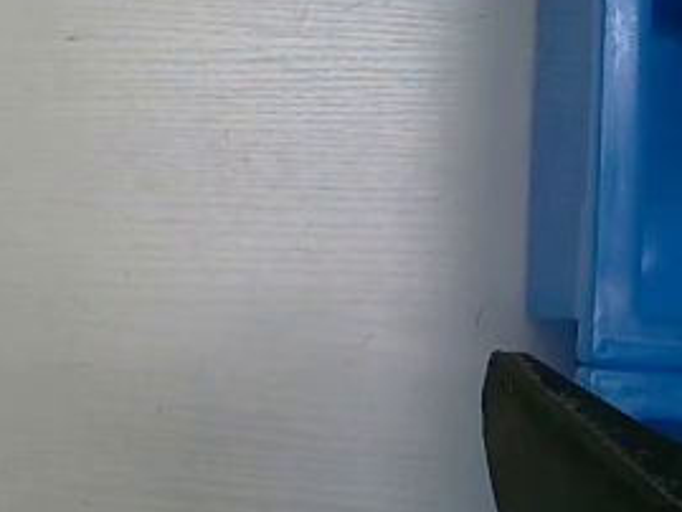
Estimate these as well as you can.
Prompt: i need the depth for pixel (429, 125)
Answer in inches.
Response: 13.7 inches

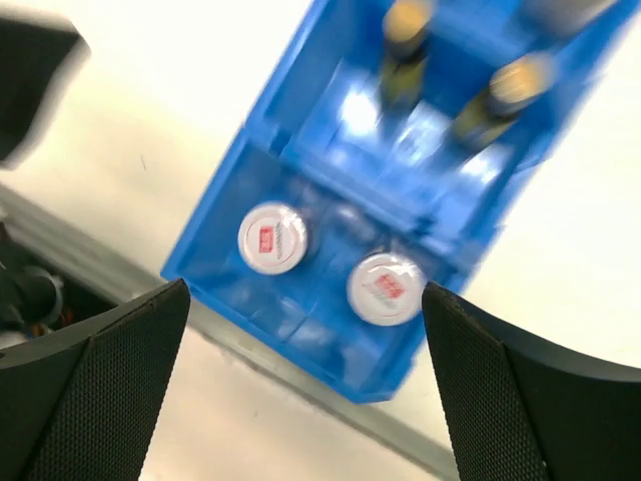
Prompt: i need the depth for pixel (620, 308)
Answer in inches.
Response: 15.5 inches

